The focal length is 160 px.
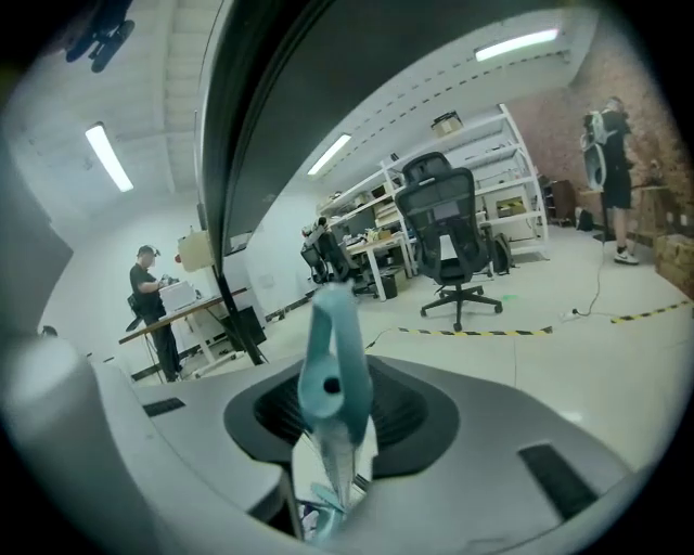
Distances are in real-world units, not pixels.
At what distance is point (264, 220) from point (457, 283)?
3.034 metres

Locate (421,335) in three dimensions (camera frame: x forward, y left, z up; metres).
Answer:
(1.087, -0.578, -0.437)

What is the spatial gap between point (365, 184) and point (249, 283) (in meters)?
2.607

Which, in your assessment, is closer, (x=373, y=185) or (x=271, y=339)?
(x=271, y=339)

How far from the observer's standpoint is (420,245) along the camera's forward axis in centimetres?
109.5

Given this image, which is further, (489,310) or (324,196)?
(324,196)

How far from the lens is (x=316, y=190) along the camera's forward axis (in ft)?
12.131

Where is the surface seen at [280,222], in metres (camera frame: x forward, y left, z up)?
(2.982, 1.196, 1.028)

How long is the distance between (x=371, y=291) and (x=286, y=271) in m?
1.635

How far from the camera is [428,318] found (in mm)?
1261

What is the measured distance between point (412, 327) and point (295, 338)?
121.2 centimetres

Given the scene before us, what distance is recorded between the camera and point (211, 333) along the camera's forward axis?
2.091 meters

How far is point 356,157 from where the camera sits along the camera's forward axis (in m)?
3.057

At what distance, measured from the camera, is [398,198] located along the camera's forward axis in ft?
3.381

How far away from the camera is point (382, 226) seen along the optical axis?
2.599 m

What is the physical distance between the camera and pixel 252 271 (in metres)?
2.531

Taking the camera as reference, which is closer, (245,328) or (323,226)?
(245,328)

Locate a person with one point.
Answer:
[148,293]
